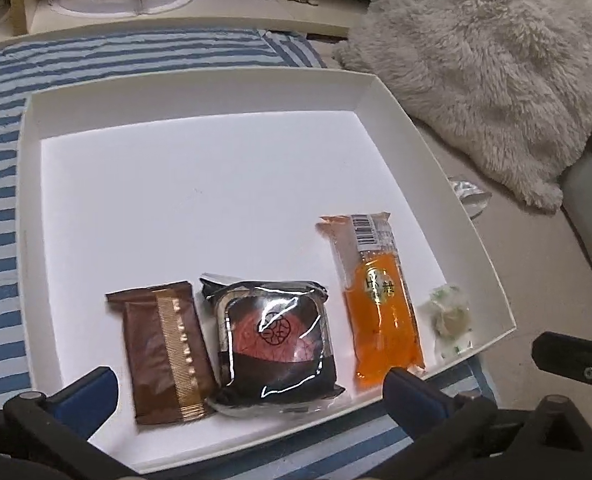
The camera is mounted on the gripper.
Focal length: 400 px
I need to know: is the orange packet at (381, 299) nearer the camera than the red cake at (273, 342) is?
no

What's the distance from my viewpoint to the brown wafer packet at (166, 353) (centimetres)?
22.2 cm

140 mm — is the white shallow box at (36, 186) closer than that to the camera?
no

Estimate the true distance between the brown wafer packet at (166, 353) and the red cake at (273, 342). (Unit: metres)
0.065 m

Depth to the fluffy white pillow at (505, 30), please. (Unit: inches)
14.1 in

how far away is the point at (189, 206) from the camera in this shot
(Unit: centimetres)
29.2 cm

